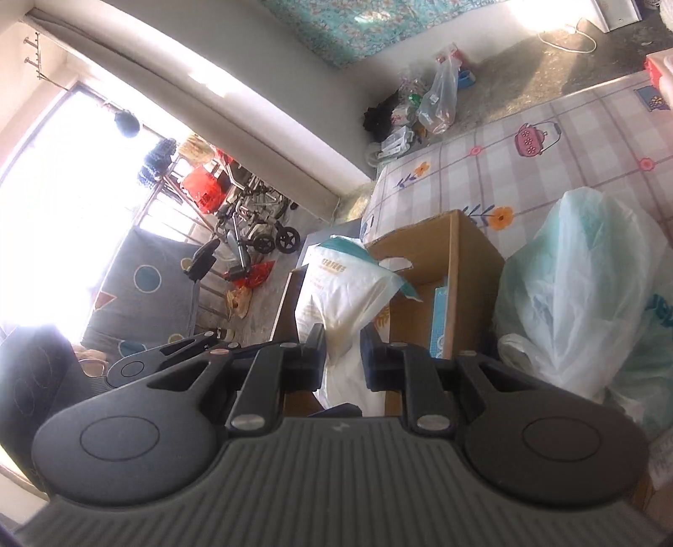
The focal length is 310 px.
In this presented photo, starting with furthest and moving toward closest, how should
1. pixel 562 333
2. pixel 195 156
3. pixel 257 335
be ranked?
1. pixel 195 156
2. pixel 257 335
3. pixel 562 333

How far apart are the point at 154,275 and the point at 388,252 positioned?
2.31 metres

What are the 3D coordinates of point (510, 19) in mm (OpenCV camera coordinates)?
(865, -1204, 1086)

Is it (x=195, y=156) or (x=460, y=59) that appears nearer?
(x=460, y=59)

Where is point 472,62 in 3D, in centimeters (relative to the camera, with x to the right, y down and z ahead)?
(72.9, -107.3, 140.6)

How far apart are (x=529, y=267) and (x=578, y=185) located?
17.1 cm

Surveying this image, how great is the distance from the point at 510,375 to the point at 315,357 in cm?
5.8

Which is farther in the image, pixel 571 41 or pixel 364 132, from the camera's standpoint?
pixel 364 132

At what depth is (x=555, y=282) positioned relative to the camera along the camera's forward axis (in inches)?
7.20

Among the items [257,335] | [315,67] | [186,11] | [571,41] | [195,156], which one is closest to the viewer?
[571,41]

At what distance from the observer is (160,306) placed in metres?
2.10

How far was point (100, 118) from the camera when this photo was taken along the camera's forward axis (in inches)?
79.53

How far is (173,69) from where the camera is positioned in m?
1.22

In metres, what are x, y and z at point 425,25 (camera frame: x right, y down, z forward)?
(0.443, -1.202, 1.283)

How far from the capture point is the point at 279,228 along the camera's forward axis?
6.390 feet

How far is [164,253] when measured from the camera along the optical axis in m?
2.21

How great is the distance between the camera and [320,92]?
1.56m

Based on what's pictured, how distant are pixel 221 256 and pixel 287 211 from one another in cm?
65.8

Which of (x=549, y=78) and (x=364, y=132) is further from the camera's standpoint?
(x=364, y=132)

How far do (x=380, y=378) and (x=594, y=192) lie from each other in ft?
0.76

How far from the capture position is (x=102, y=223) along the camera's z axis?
6.608ft

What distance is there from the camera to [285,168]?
1.70 metres

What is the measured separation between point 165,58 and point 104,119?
5.118 feet
